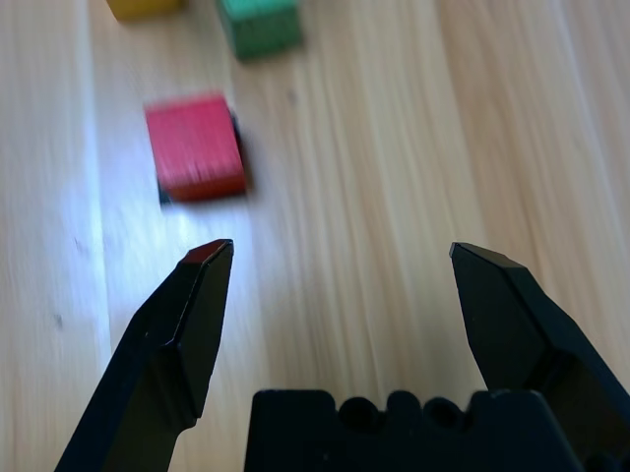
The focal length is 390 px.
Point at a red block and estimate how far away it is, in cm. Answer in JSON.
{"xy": [191, 132], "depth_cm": 18.6}
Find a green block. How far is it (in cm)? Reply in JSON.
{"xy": [261, 27], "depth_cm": 21.2}
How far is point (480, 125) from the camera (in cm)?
24.6
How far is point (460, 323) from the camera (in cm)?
22.1
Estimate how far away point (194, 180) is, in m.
0.18
